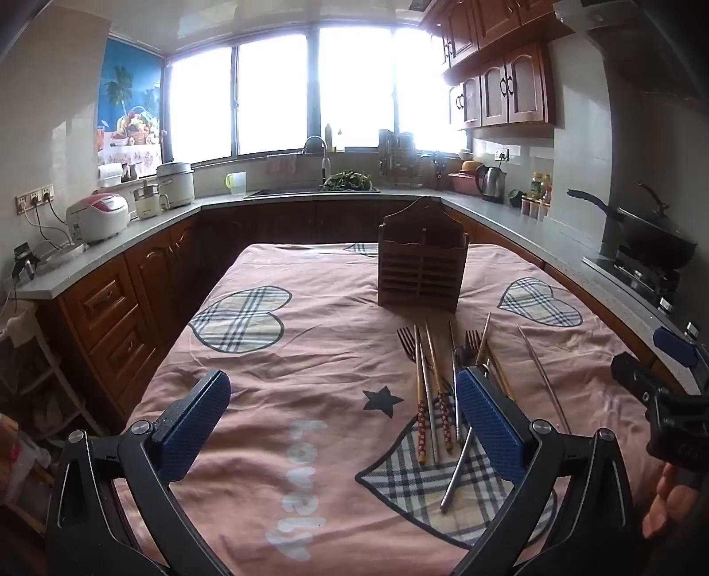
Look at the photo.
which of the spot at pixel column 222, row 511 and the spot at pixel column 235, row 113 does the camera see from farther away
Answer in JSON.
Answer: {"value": "spot at pixel column 235, row 113"}
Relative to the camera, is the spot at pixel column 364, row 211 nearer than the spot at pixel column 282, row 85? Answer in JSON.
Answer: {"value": true}
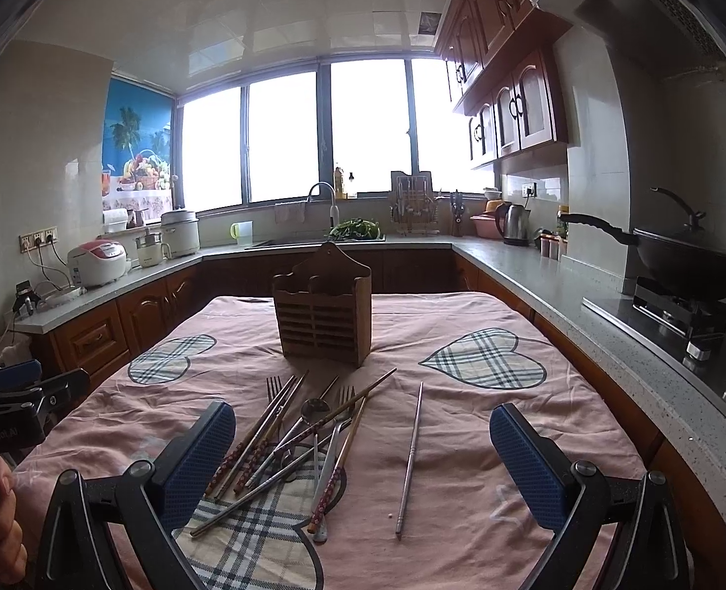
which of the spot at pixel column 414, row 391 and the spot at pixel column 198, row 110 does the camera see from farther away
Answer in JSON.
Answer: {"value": "spot at pixel column 198, row 110"}
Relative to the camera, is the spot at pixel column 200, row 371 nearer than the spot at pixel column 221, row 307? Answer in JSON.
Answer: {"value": true}
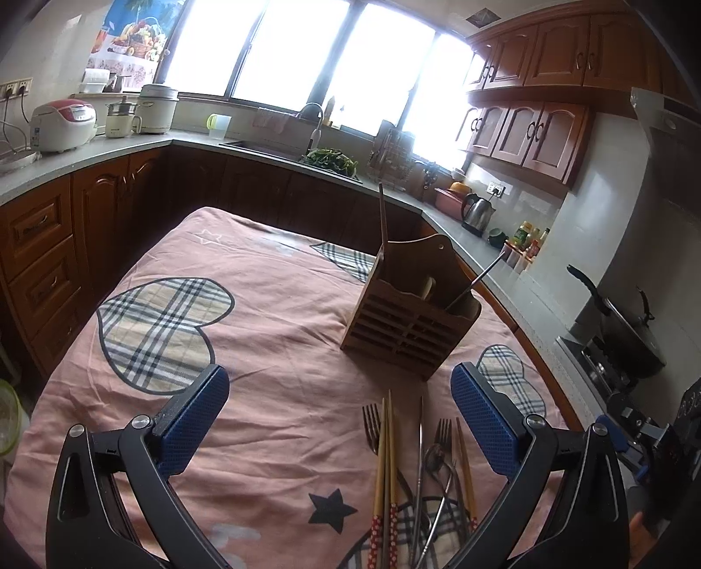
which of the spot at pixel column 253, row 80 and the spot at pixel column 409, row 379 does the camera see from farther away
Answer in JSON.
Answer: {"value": "spot at pixel column 253, row 80"}
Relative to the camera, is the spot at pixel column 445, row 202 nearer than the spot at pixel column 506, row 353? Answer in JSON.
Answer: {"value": false}
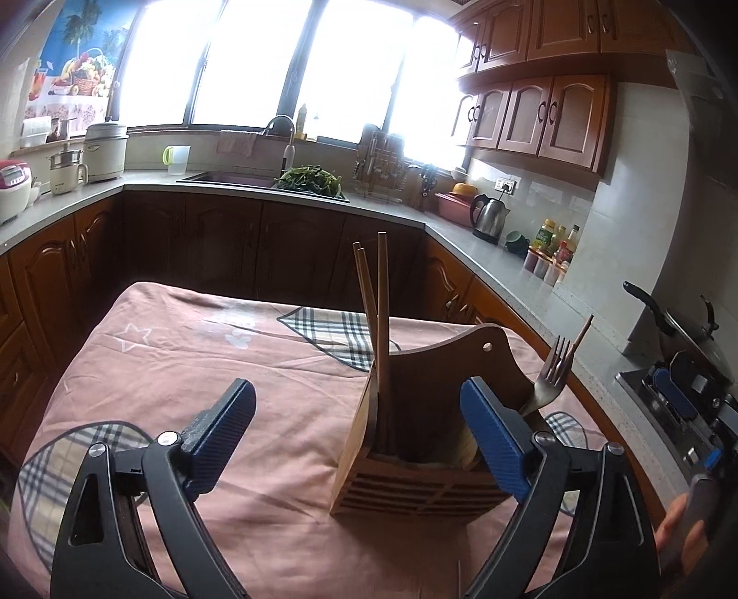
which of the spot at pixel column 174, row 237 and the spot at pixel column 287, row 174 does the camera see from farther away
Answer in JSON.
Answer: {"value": "spot at pixel column 287, row 174"}
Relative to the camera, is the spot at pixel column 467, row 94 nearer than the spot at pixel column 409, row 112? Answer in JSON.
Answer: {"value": true}
